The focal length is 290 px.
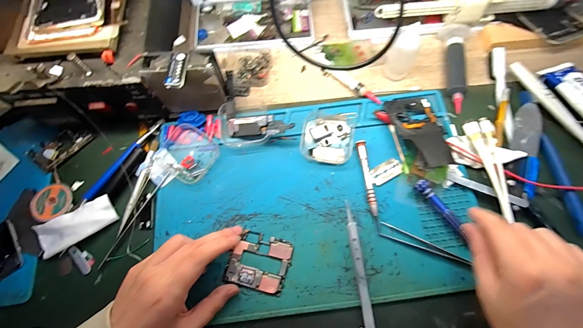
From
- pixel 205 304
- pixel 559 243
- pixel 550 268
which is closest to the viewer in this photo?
pixel 550 268

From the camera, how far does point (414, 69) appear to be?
411 millimetres

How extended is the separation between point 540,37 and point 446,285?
0.369 metres

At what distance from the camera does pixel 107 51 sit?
321mm

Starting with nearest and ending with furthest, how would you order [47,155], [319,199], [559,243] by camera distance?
[559,243] → [319,199] → [47,155]

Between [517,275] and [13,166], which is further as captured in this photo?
[13,166]

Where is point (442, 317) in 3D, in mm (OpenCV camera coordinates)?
(156, 158, 288)

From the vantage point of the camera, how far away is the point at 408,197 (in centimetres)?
33.8

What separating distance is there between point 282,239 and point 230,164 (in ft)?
0.375

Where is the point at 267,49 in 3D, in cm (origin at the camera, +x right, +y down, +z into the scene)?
(-3.5, -16.8, 42.5)

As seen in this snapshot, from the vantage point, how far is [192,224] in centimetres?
34.5

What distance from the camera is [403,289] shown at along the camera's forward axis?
11.85 inches

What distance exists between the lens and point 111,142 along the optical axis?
39.1cm

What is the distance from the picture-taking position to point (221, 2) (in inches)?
18.50

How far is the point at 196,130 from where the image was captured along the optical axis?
0.380 metres

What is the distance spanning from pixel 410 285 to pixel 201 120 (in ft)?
1.045

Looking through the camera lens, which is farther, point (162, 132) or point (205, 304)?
point (162, 132)

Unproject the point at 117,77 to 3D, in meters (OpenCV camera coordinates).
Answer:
(-0.191, -0.095, 0.323)

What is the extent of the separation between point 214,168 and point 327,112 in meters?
0.165

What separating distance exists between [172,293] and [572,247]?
1.124 feet

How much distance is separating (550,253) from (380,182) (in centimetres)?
16.7

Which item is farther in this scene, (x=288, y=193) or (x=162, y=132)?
(x=162, y=132)

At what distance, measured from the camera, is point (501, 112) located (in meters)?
0.360
